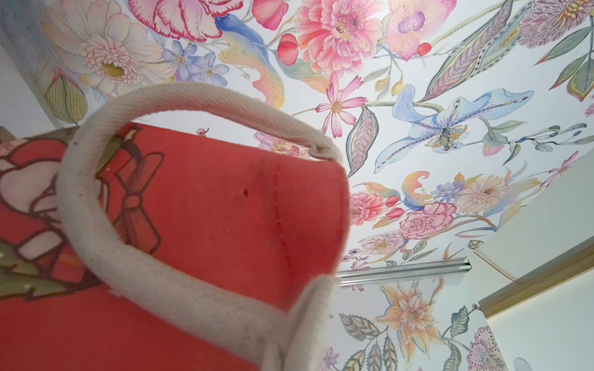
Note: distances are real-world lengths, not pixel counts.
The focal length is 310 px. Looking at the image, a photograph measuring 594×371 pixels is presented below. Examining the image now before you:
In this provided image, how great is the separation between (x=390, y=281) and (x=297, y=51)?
0.80 m

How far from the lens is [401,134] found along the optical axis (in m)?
0.55

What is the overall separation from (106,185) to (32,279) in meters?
0.04

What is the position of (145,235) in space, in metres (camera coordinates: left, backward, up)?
(0.056, -0.112, -0.017)

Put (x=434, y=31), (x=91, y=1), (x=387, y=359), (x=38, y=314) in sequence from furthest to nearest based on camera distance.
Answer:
(x=387, y=359) → (x=434, y=31) → (x=91, y=1) → (x=38, y=314)

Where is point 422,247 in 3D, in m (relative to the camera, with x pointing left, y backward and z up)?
(-0.367, -0.925, -0.174)

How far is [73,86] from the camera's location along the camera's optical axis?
0.36 meters

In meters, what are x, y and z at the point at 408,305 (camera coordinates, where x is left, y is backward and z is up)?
(-0.340, -0.955, -0.347)

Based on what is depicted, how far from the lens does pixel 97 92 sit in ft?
1.25

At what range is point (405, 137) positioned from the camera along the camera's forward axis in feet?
1.81

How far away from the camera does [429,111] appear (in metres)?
0.51

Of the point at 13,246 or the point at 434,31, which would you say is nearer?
the point at 13,246

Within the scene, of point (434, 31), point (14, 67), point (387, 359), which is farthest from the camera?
point (387, 359)

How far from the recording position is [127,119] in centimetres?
13.3

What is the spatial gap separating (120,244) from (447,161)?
631mm

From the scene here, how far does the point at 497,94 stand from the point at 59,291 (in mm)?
592

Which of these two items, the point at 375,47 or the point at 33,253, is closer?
the point at 33,253

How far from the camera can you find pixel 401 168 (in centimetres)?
62.0

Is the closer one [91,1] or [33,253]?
[33,253]

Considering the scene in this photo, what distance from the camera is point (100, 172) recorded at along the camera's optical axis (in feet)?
0.40

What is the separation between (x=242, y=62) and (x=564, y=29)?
0.43 metres

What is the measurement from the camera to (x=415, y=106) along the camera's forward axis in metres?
0.50

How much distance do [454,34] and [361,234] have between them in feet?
1.63
